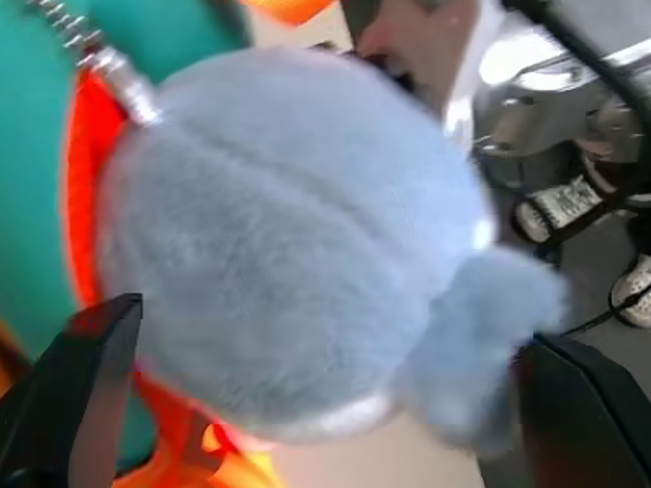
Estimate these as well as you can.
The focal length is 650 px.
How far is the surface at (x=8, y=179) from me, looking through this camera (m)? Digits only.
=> 0.115
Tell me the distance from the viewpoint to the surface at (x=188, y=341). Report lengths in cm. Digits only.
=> 12.3
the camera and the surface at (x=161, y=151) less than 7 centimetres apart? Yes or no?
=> No
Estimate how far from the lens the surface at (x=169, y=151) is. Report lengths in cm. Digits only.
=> 12.5
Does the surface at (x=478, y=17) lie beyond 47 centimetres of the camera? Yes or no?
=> No
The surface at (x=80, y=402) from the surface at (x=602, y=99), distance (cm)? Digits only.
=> 23.9
